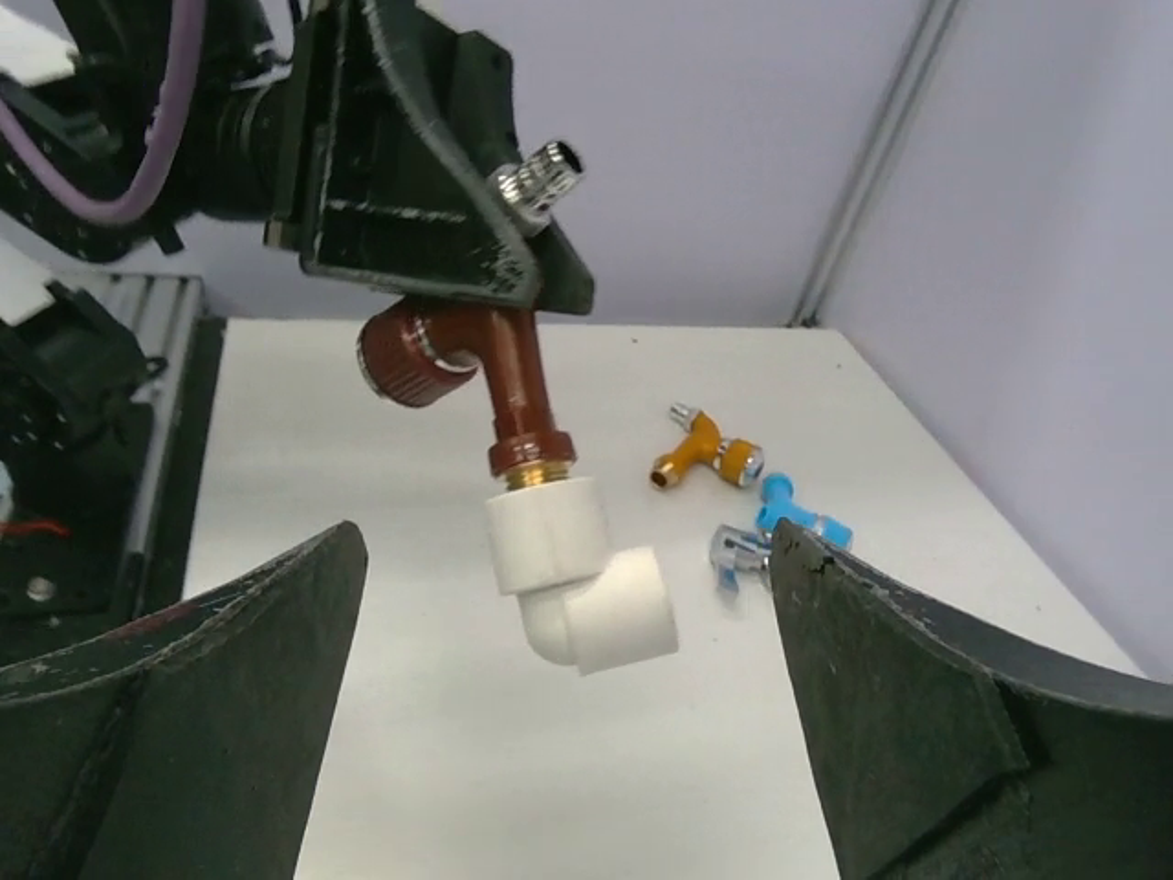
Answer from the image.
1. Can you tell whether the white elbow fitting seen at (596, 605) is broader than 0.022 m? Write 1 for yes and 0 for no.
1
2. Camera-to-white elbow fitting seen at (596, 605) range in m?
~0.21 m
